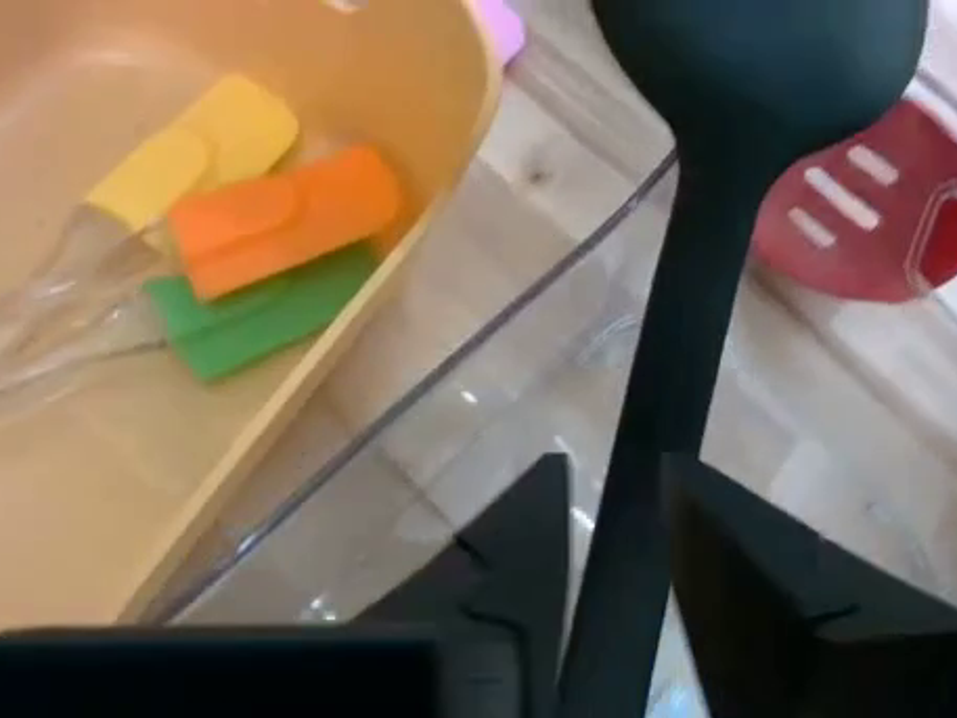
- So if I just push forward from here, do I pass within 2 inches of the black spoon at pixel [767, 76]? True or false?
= False
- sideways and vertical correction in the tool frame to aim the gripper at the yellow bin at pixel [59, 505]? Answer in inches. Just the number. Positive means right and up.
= [-5.5, -1.4]
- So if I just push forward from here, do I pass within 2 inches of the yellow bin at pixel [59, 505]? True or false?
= False
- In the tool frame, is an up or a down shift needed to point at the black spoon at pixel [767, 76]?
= up
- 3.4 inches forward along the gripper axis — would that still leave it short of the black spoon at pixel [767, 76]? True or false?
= False
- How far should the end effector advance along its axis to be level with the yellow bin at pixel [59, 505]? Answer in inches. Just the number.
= 2.1
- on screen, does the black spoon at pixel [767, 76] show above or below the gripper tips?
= Above
